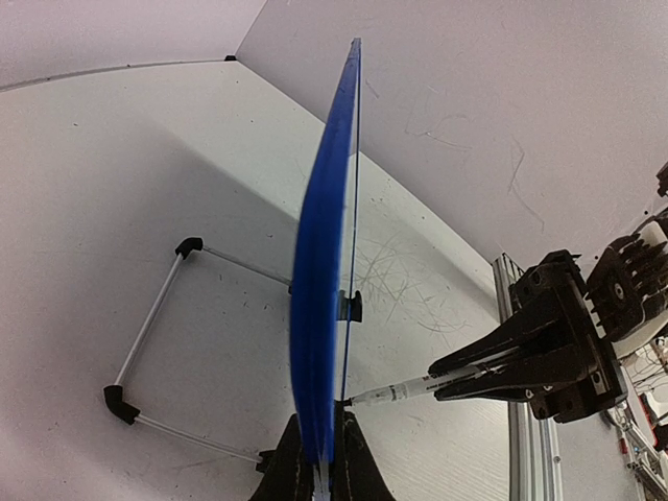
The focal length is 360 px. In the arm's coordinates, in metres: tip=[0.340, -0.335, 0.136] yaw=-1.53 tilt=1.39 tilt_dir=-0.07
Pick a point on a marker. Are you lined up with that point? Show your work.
Marker: pixel (423, 385)
Going straight down, the gripper lands at: (204, 490)
Error right in the image ~ 0.077 m
Error up in the image ~ 0.049 m
Image right, in the arm's axes = (cos(yaw), sin(yaw)) = (cos(-1.53), sin(-1.53)) = (0.041, -0.999)
Image up, in the arm's axes = (-sin(yaw), cos(yaw)) = (0.999, 0.041)
Move = error right * image right + error up * image up = 0.077 * (0.041, -0.999) + 0.049 * (0.999, 0.041) = (0.052, -0.075) m
Goal = tip + move = (0.340, -0.335) + (0.052, -0.075) = (0.392, -0.410) m
Distance to move = sqrt(0.052**2 + (-0.075)**2) = 0.091 m
Lined up (within 0.02 m)? 0.091 >= 0.02, so no
